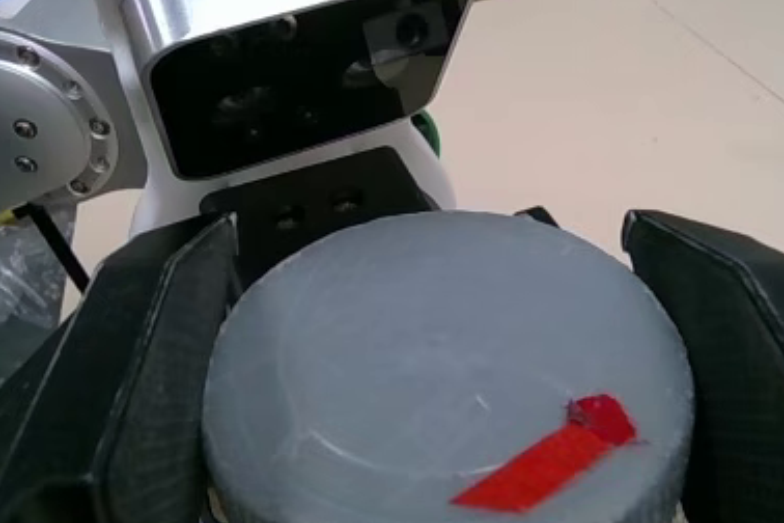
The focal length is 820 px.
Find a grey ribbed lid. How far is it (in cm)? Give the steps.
Location: (446, 399)
Endpoints: (204, 425), (689, 425)
Span in pixels = 689 - 204 = 485 px
True span ≈ 4.3 cm
Distance from the camera = focal length × true span / span in pixels = 820 × 4.3 / 485 = 7.3 cm
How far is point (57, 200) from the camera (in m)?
0.230
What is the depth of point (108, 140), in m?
0.210
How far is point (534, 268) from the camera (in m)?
0.088
